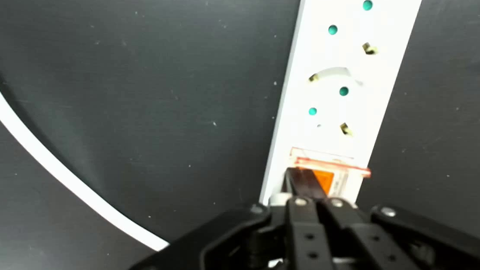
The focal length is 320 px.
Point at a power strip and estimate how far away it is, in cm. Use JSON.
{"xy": [352, 31], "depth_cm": 15.8}
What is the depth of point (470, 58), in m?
0.177
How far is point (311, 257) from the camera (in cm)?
8.8
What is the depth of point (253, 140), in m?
0.203
